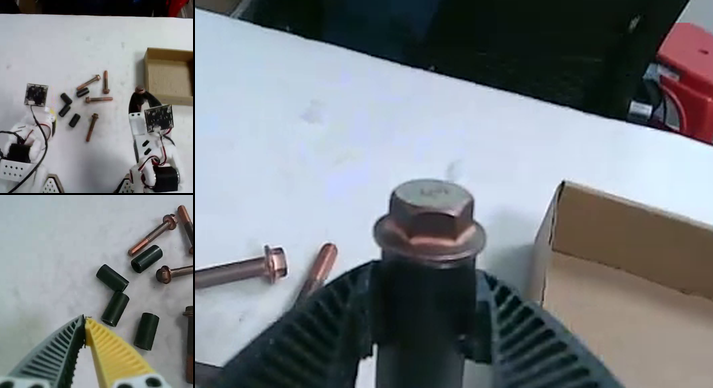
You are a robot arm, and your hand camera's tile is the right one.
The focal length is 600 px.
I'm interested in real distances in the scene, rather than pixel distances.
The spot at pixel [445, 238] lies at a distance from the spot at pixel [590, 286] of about 10 in.
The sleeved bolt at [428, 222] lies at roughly 5 in from the camera.
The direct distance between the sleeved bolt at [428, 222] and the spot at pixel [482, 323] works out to 1 in.
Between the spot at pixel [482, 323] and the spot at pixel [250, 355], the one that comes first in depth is the spot at pixel [250, 355].
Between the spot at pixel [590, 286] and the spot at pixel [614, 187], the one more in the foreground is the spot at pixel [590, 286].
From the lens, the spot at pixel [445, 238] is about 5 in away.
